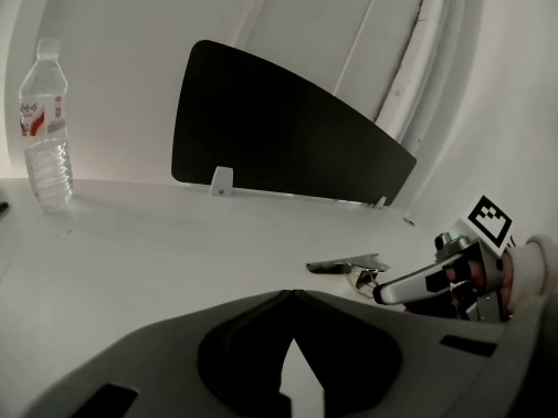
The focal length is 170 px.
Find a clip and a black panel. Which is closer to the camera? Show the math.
Clip: at (346, 264), depth ≈ 25.2 cm
Black panel: at (279, 131), depth ≈ 29.8 cm
Compare the depths: 25.2 < 29.8
Answer: clip
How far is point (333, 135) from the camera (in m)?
0.355
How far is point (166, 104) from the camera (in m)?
0.235
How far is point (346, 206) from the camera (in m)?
0.531
